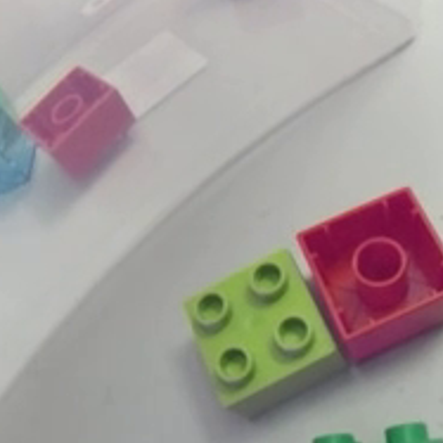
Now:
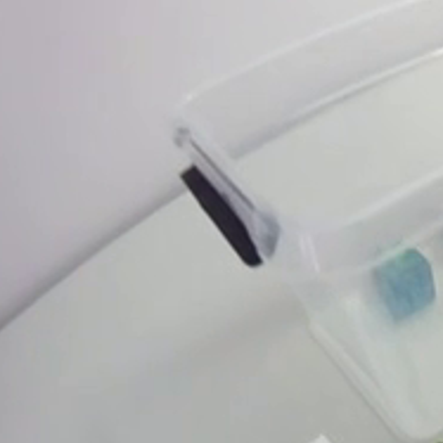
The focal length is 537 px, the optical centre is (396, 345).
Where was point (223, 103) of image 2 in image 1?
out of view
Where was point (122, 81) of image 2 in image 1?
out of view
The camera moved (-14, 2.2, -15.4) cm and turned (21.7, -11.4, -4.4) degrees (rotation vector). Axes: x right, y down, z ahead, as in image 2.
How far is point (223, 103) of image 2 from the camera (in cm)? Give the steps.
In image 1: out of view, so can't triangulate
Depth by eye: about 26.9 cm
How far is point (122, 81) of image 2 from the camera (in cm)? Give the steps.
In image 1: out of view, so can't triangulate
Depth by eye: about 44.2 cm
